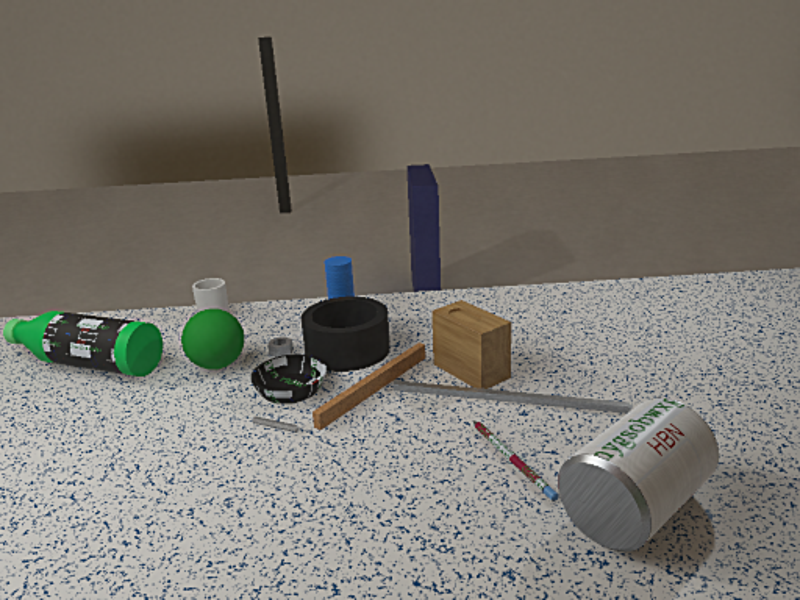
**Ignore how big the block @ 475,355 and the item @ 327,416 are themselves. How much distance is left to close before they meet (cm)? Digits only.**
1.6

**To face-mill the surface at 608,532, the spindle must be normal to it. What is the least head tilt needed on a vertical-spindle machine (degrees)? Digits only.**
90

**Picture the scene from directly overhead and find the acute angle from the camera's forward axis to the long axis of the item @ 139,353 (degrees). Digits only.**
69

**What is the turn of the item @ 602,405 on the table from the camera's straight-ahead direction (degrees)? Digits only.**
74

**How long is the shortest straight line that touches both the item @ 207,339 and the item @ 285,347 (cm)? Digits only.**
2.8

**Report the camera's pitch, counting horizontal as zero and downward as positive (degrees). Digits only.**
23

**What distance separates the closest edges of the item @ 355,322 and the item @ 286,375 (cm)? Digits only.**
0.9

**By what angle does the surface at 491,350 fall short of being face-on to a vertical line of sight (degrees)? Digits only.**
90

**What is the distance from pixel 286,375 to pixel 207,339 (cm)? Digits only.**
9.3

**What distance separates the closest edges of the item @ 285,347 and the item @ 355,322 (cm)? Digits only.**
1.6

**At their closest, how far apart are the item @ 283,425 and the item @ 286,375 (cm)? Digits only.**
2.8

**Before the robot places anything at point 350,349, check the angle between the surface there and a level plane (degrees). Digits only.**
90

